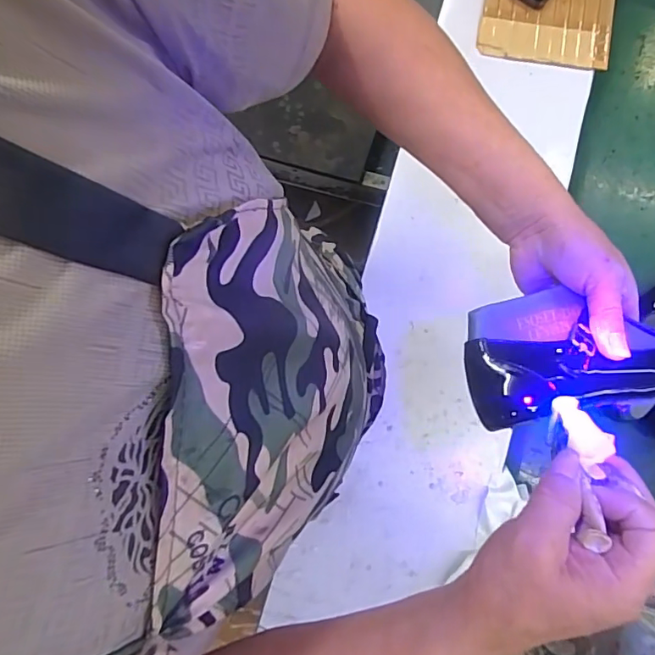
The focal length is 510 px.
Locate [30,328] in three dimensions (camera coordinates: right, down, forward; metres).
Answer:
(-0.090, -0.001, 0.185)

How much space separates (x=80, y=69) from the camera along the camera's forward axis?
0.660 ft

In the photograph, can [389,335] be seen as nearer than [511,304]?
No

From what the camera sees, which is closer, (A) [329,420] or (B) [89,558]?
(B) [89,558]

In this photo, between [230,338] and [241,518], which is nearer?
[230,338]

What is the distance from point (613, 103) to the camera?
72.6cm

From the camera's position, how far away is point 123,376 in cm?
21.4

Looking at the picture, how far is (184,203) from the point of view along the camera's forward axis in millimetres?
234

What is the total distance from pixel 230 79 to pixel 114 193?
13.0cm

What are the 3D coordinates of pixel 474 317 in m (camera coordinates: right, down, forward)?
(0.106, -0.008, 0.346)

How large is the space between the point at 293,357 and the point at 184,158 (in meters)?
0.119

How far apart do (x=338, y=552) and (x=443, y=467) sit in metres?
0.166

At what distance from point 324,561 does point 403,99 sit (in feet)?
1.828

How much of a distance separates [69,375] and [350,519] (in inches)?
21.26

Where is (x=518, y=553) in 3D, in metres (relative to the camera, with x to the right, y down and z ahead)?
(0.098, 0.113, 0.252)

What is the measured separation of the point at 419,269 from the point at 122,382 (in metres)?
0.535

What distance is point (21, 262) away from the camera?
185 mm

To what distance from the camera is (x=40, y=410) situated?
190 millimetres

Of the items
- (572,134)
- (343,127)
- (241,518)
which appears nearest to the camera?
(241,518)

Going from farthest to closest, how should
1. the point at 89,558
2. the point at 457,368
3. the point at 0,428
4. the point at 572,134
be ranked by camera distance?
the point at 572,134 > the point at 457,368 > the point at 89,558 > the point at 0,428

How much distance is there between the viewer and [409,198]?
69.2cm

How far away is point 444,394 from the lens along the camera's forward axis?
0.658 meters

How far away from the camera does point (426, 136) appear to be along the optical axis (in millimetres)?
357
